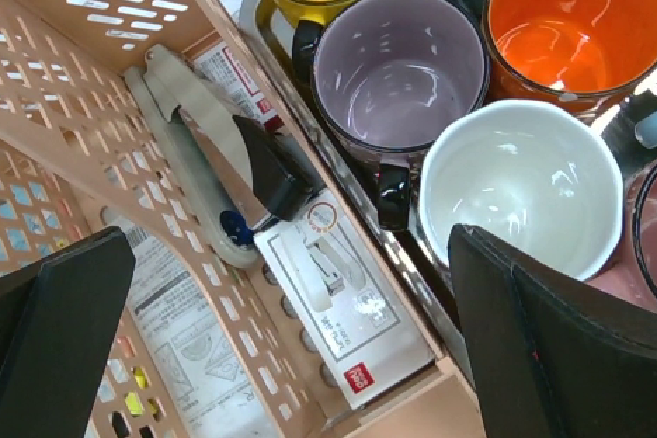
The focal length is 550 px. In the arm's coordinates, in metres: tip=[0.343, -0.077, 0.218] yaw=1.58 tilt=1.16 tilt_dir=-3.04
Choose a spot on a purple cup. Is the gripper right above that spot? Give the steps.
Purple cup: pixel (402, 68)
Spot straight below the gripper: (359, 283)
Offset right in the image ≈ 0.028 m
Offset up in the image ≈ 0.135 m
Image right, in the arm's axes = (cos(yaw), sin(yaw)) = (cos(1.58), sin(1.58)) = (-0.009, 1.000)
Image up, in the arm's axes = (-sin(yaw), cos(yaw)) = (-1.000, -0.009)
Move = offset right * image right + offset up * image up = 0.028 * (-0.009, 1.000) + 0.135 * (-1.000, -0.009) = (-0.135, 0.027) m
Goal = tip + move = (0.343, -0.077) + (-0.135, 0.027) = (0.208, -0.050) m
Distance to move = sqrt((-0.135)^2 + 0.027^2) = 0.138 m
Lined up (within 0.02 m)? 0.138 >= 0.02, so no
